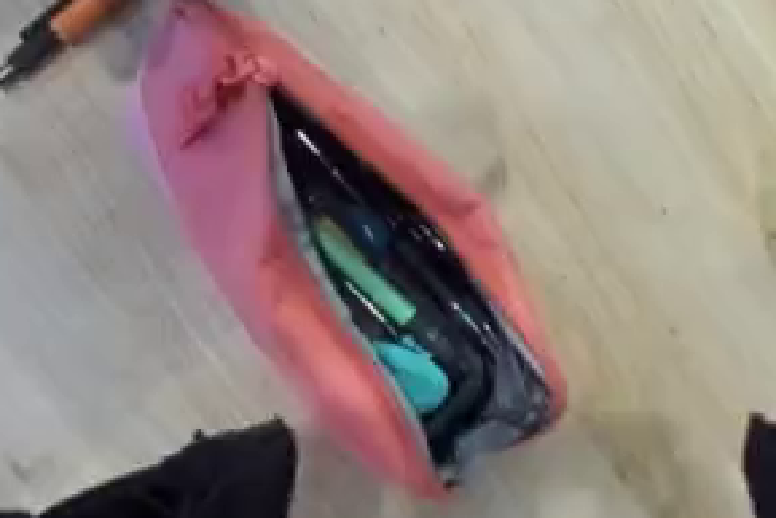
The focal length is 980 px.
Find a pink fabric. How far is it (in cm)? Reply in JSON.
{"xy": [218, 60], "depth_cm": 35.2}
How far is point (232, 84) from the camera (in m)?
0.354
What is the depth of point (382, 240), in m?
0.421
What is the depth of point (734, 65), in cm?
48.8
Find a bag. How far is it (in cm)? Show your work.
Position in the image: (345, 237)
Edges: (164, 24), (513, 443)
Size in pixels = √((513 - 164)² + (443 - 24)²) = 545 px
Actual size ≈ 21.6 cm
Distance from the camera = focal length × actual size / size in pixels = 980 × 21.6 / 545 = 38.8 cm
